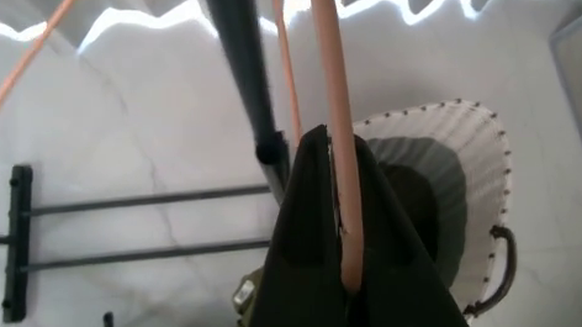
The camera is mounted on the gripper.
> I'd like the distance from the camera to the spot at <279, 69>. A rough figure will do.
about 1149 millimetres
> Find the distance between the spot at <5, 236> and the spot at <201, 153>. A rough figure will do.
about 566 millimetres
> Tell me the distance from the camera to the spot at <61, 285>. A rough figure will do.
about 1053 millimetres
